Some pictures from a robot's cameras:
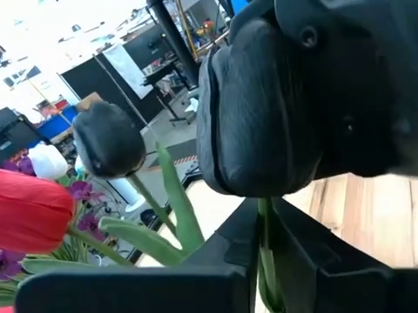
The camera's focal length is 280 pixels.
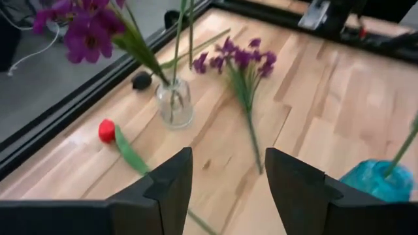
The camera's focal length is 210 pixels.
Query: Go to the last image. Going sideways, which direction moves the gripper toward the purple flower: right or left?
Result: left
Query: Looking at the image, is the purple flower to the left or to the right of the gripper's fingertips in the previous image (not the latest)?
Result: left
